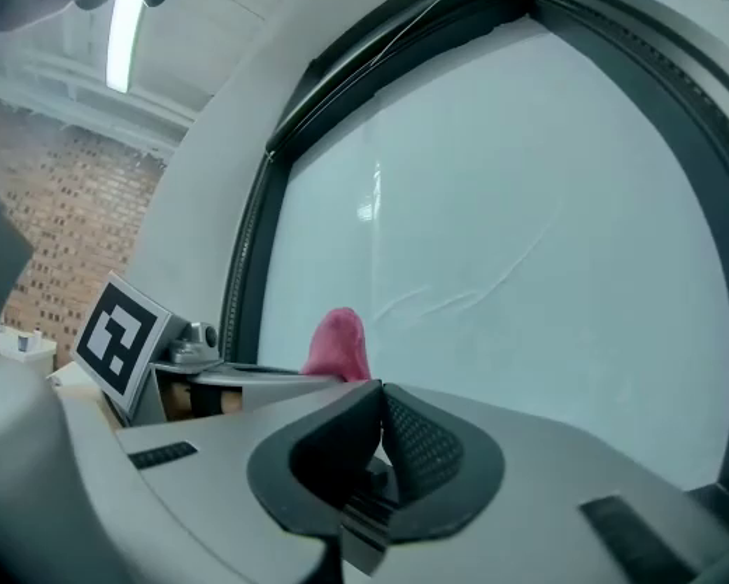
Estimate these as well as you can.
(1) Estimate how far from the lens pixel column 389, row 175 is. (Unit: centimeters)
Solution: Depth: 31.7 centimeters.
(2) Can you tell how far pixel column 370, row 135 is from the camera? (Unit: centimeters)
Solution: 38.3 centimeters, roughly.
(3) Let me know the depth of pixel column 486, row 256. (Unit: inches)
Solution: About 7.7 inches from the camera.
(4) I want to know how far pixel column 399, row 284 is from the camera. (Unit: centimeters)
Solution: Roughly 26.6 centimeters.
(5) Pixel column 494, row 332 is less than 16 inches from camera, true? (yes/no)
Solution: Yes.
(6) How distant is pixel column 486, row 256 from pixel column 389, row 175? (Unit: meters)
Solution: Close to 0.217 meters.
